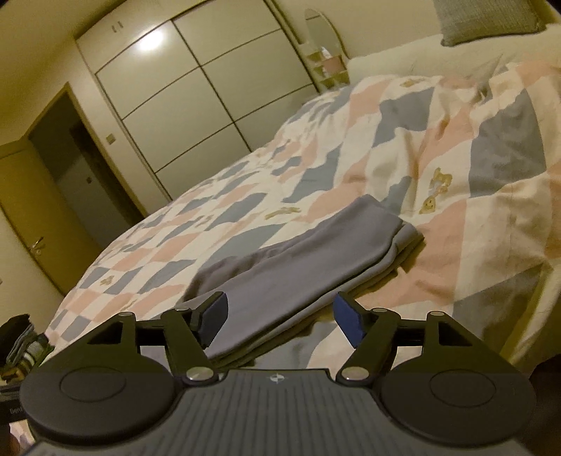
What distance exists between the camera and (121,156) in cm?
204.3

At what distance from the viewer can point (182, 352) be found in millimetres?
66

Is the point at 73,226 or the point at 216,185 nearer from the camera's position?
the point at 216,185

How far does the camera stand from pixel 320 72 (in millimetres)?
1878

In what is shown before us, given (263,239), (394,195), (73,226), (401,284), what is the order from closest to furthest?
1. (401,284)
2. (394,195)
3. (263,239)
4. (73,226)

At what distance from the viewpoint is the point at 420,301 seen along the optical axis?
0.23m

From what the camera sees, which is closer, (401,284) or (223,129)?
(401,284)

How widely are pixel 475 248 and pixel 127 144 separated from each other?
8.354ft

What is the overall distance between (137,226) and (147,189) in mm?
912

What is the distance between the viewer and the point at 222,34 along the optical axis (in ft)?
5.81

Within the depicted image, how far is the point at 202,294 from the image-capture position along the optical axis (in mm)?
406

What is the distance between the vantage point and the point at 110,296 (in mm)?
746

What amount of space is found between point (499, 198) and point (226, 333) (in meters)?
0.37

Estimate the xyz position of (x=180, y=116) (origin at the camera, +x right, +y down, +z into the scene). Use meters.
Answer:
(-0.875, -1.064, 2.023)

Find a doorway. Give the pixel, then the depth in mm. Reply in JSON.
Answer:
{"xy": [81, 175], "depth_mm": 2853}

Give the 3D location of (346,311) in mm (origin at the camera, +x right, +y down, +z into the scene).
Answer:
(31, 34, 115)

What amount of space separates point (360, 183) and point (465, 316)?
33.0 centimetres

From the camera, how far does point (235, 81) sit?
1.99 m
